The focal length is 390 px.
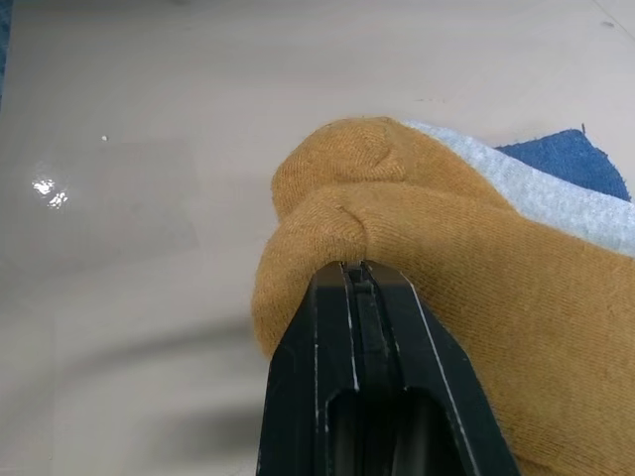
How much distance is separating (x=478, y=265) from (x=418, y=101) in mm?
133

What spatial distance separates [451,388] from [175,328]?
9.8cm

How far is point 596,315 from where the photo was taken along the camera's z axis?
98 mm

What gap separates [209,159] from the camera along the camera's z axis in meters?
0.17

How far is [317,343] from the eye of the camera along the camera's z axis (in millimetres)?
64

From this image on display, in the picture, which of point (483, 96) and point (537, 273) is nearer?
point (537, 273)

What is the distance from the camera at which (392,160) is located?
0.392 feet

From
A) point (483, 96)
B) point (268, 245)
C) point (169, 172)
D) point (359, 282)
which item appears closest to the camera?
point (359, 282)

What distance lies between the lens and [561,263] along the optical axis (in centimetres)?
10.4

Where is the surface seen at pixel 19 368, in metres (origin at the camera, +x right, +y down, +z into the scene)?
(-0.090, 0.040, 0.118)

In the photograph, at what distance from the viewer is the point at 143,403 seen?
11.8 centimetres

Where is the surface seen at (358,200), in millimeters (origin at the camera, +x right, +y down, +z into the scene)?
(12, -10, 102)

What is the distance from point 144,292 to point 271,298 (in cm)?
6.2

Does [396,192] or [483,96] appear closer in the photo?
[396,192]

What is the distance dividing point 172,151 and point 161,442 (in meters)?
0.11

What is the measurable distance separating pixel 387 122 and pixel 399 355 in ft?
0.30

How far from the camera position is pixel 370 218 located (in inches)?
3.85

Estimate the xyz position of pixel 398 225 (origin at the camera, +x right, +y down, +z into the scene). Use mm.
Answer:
(22, -3, 99)

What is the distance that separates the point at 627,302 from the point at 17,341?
0.18 metres

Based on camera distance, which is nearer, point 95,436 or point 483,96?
point 95,436

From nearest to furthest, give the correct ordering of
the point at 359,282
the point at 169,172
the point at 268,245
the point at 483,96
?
the point at 359,282, the point at 268,245, the point at 169,172, the point at 483,96

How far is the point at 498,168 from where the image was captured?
0.14 metres

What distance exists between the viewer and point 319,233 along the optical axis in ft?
0.31
